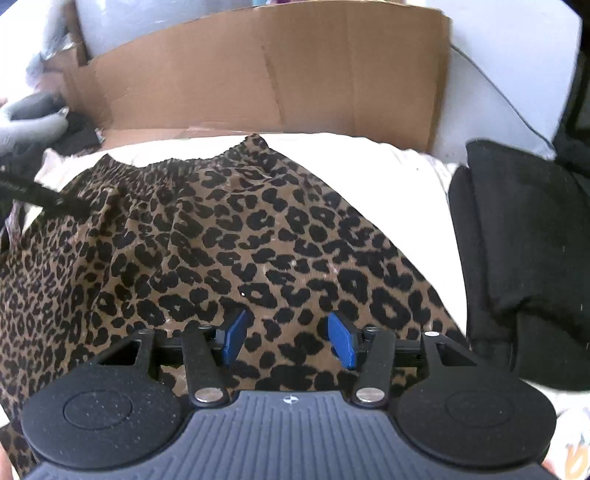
The spot at pixel (302, 187) sits 0.28 metres from the camera.
The camera sees the spot at pixel (145, 280) at a depth of 0.24 metres.
In this photo, of the spot at pixel (298, 271) and the spot at pixel (312, 453), the more distant one is the spot at pixel (298, 271).
The straight-line distance between the spot at pixel (302, 187) and the spot at pixel (97, 110) is 0.69 metres.
Between the spot at pixel (97, 110) and the spot at pixel (485, 122), the one more in the foreground is the spot at pixel (485, 122).
The depth of the spot at pixel (390, 48) is 0.24 metres.
The straight-line distance between the spot at pixel (390, 48) and the spot at pixel (145, 280) is 0.37 metres.
